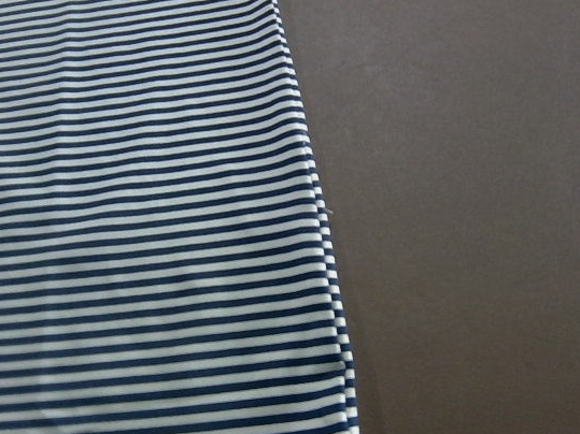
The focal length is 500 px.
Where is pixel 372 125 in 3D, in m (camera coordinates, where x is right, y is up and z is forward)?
(0.037, 0.042, 0.226)

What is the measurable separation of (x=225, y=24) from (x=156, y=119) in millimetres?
63

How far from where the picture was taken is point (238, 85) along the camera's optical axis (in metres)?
0.237

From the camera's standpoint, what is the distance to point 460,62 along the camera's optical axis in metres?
0.235

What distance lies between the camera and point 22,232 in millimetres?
216

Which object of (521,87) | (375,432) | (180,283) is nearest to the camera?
(375,432)

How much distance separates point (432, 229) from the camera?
0.205 m

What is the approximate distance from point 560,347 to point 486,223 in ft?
0.174

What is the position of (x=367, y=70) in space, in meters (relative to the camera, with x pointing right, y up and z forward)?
(0.037, 0.070, 0.237)

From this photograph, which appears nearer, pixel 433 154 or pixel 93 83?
pixel 433 154

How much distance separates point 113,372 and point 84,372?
0.012 metres

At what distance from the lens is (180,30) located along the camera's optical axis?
253 millimetres

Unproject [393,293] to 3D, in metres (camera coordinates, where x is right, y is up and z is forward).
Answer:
(0.041, -0.030, 0.196)

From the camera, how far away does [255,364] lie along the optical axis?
187mm

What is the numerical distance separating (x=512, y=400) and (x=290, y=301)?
8.7cm

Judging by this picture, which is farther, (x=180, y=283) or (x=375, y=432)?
(x=180, y=283)

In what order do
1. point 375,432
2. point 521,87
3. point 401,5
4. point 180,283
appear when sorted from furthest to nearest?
point 401,5, point 521,87, point 180,283, point 375,432

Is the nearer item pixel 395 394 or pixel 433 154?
pixel 395 394

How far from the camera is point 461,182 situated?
0.696 feet

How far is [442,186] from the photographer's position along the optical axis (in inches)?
8.35

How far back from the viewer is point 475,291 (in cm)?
19.5

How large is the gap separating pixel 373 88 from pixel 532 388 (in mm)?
141

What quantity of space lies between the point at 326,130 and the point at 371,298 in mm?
79
